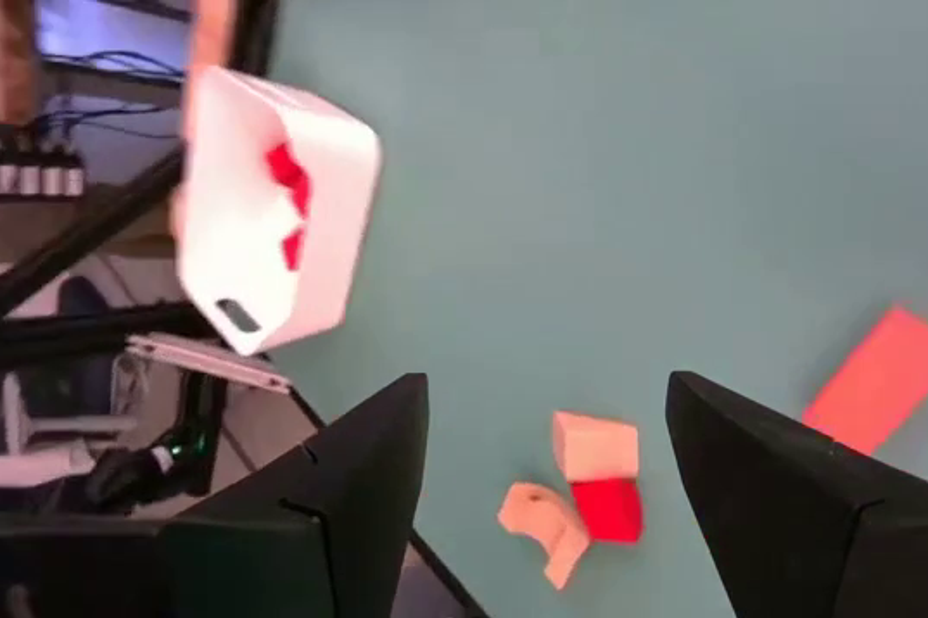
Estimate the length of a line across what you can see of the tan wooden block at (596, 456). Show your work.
True size: about 3.4 cm
Edge pixels: (596, 418), (596, 479)
Apparent size = 479 - 418 = 61 px
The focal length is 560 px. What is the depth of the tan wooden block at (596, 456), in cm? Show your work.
Depth = focal length * true size / apparent size = 560 * 3.4 / 61 = 31.2 cm
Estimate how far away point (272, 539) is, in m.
0.048
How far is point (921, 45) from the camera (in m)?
0.219
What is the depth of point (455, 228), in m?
0.391
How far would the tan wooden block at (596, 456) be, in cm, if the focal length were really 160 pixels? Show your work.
Depth = focal length * true size / apparent size = 160 * 3.4 / 61 = 8.9 cm
